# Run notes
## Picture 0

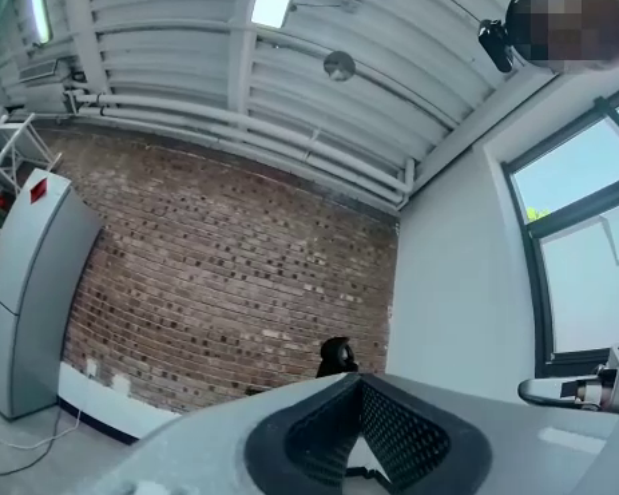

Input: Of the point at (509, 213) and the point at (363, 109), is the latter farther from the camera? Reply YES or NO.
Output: YES.
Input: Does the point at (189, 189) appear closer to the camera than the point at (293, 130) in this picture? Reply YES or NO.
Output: YES.
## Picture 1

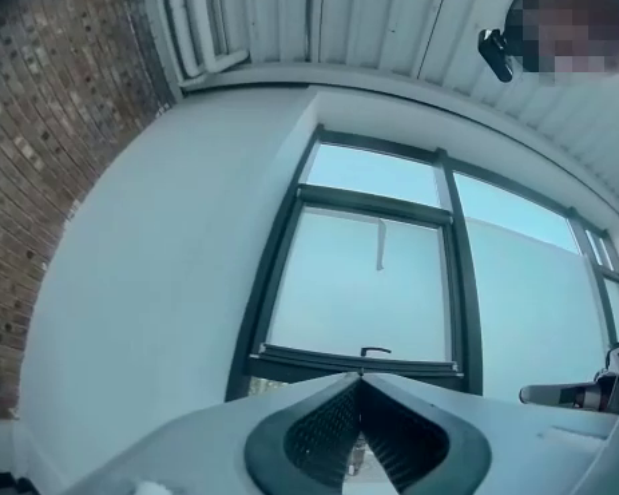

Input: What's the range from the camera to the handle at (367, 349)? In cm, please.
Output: 69 cm.
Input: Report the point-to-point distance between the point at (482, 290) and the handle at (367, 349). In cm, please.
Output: 69 cm.
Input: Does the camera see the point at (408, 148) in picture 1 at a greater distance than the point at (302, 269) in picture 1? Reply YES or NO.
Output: YES.
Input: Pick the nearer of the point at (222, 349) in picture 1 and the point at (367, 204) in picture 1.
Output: The point at (222, 349) in picture 1.
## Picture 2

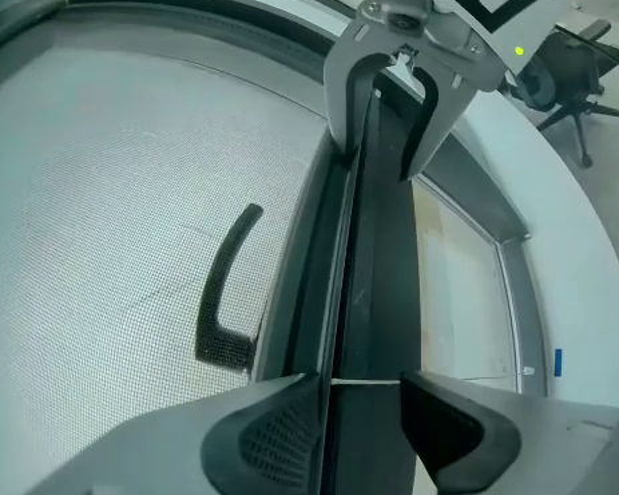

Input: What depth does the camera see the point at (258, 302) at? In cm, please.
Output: 17 cm.
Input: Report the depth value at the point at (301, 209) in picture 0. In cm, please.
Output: 179 cm.
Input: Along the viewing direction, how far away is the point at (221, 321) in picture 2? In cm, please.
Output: 15 cm.
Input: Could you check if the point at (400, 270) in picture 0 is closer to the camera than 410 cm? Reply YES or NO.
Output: YES.
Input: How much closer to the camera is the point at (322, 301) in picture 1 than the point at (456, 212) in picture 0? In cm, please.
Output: 41 cm.
